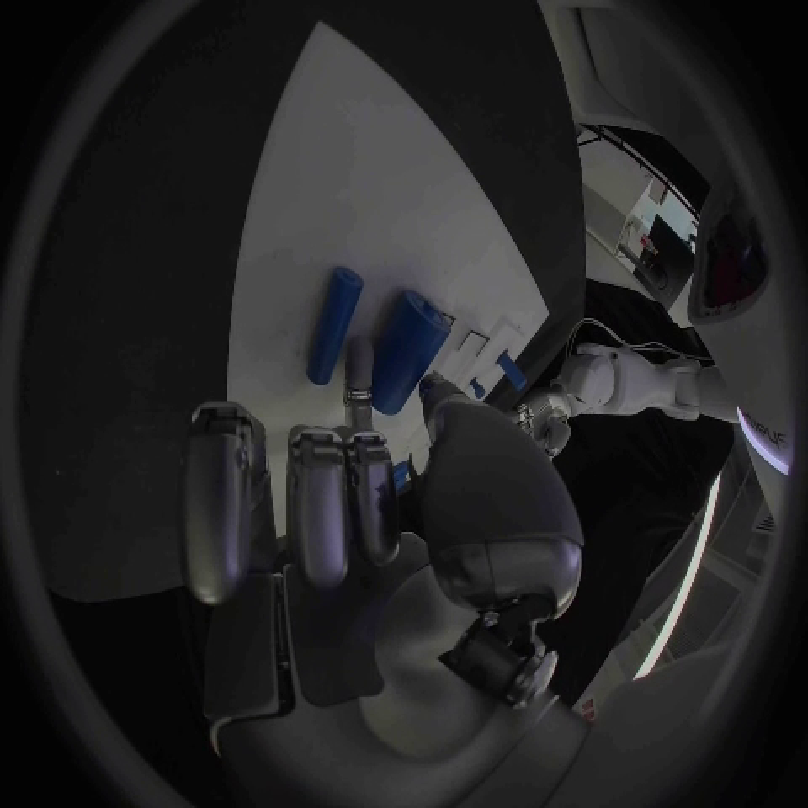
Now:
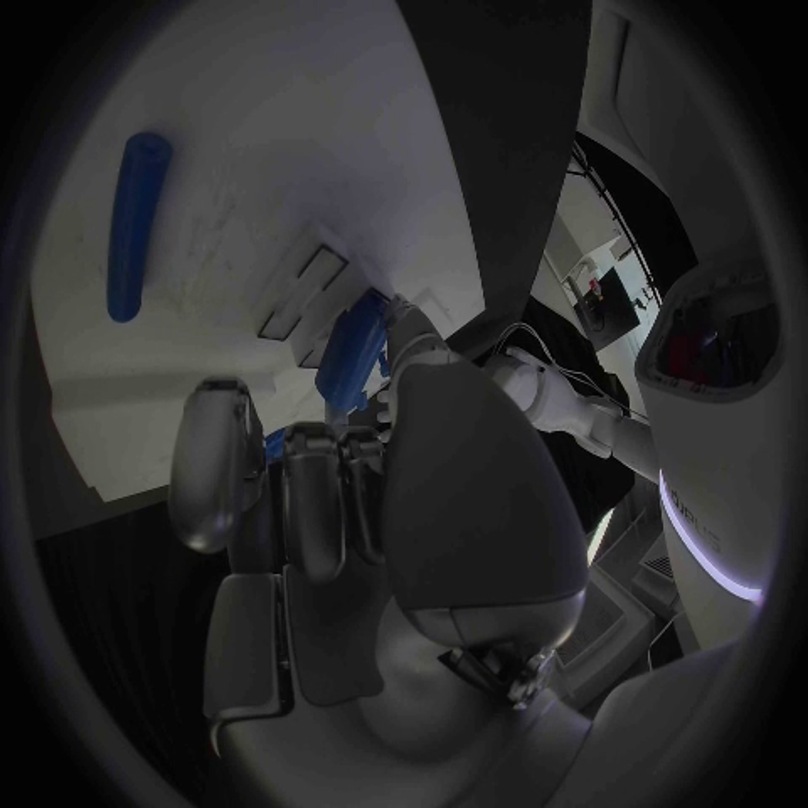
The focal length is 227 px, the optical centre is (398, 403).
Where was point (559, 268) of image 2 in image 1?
[608, 240]
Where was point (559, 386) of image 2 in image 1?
[635, 364]
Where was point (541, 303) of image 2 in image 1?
[602, 283]
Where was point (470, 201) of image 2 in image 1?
[518, 241]
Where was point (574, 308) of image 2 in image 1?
[634, 274]
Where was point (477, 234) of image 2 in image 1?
[528, 260]
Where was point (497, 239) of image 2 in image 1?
[544, 256]
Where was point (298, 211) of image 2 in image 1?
[418, 294]
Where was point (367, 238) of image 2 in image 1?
[458, 296]
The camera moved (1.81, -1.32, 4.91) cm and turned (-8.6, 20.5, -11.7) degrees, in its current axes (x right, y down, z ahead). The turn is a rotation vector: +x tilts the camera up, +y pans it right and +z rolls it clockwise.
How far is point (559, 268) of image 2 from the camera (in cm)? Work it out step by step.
Match in image 1: (608, 240)
Lens distortion: too large to triangulate
Depth ≈ 116.4 cm
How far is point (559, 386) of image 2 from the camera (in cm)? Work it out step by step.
Match in image 1: (635, 364)
Lens distortion: too large to triangulate
Depth ≈ 41.7 cm
